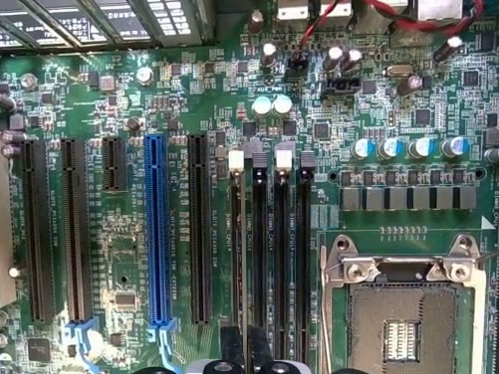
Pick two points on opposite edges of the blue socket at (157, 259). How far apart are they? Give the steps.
Physical size ≈ 9.0 cm
Endpoints: (154, 134), (160, 328)
Apparent size = √((160 − 154)² + (328 − 134)²) = 194 px
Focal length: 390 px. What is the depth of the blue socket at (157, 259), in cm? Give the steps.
Distance = focal length × physical size ÷ apparent size = 390 × 9.0 ÷ 194 = 18.1 cm
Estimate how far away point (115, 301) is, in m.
0.197
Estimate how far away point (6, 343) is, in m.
0.203
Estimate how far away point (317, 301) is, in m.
0.187
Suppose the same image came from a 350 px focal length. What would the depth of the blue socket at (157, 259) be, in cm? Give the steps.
Distance = focal length × physical size ÷ apparent size = 350 × 9.0 ÷ 194 = 16.2 cm
